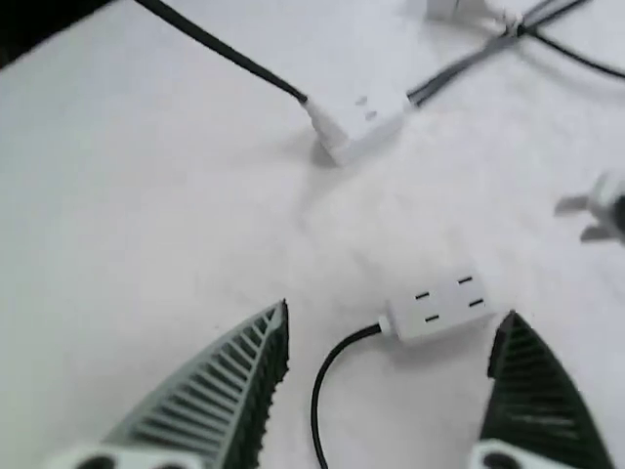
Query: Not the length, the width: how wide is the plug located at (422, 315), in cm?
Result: Approx. 2.4 centimetres
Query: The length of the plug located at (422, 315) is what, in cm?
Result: Approx. 5.5 centimetres
